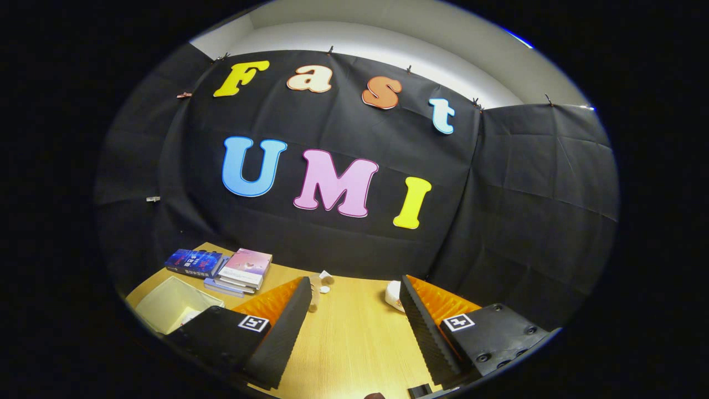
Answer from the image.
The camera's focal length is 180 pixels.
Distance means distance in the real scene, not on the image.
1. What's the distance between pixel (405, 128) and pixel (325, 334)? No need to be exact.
86 centimetres
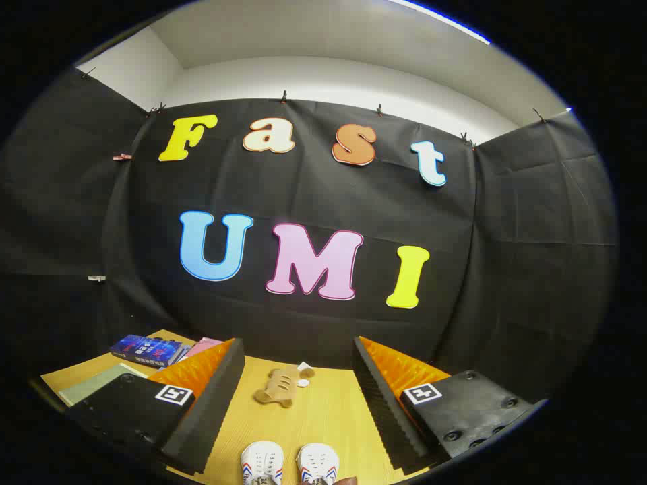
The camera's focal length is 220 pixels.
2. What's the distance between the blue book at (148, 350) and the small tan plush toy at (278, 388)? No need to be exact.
45 centimetres
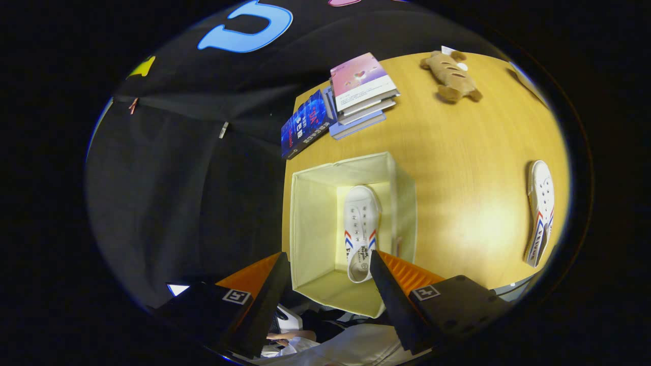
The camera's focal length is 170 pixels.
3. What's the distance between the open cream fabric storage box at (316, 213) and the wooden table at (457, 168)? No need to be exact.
33 centimetres
